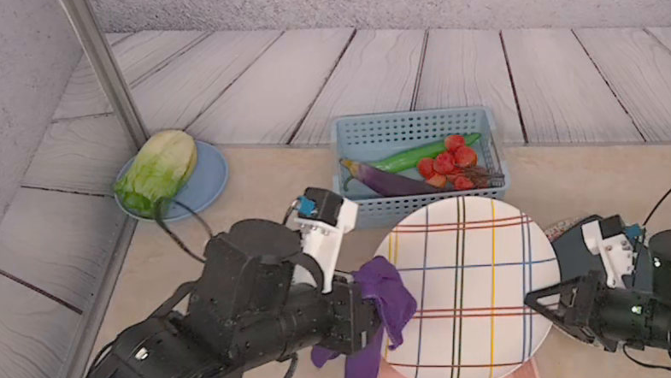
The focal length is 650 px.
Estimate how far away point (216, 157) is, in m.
1.20
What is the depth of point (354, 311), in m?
0.57
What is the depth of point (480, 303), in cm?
79.1
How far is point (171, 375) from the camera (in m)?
0.45
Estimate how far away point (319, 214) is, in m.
0.58
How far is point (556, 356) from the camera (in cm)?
95.2
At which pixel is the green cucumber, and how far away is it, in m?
(400, 162), 1.184 m
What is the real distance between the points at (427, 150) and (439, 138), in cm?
3.7
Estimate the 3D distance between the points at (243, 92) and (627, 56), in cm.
69.0
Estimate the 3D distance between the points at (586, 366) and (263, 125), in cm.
72.9
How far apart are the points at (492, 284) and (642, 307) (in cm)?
18.9
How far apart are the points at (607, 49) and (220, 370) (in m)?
0.88
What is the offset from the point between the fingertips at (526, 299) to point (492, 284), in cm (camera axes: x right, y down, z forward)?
-3.8, -1.5, 2.3
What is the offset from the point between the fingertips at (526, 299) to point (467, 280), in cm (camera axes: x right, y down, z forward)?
-6.7, -1.7, 4.0
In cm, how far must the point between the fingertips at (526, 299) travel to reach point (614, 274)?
11.0
